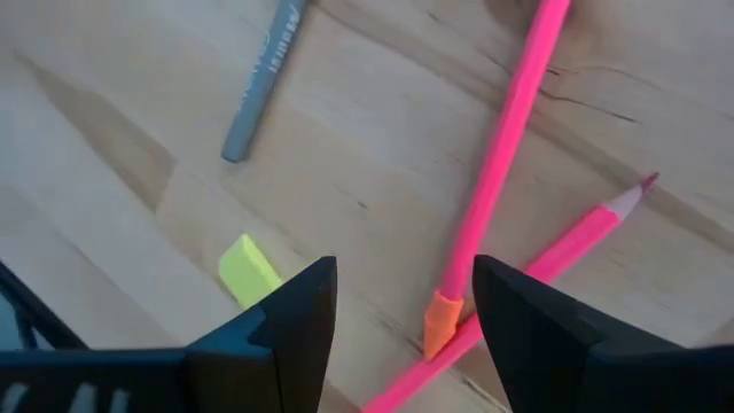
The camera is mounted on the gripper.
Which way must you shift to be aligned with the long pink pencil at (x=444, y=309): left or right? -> right
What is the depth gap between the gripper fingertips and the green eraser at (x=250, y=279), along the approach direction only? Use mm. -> approximately 39 millimeters
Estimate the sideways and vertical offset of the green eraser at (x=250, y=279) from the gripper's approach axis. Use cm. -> left 6.2 centimeters, down 2.7 centimeters
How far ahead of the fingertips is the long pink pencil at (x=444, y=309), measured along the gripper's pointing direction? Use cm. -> approximately 1.1 centimeters
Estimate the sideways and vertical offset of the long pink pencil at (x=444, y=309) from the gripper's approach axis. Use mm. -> right 14 millimeters, down 22 millimeters
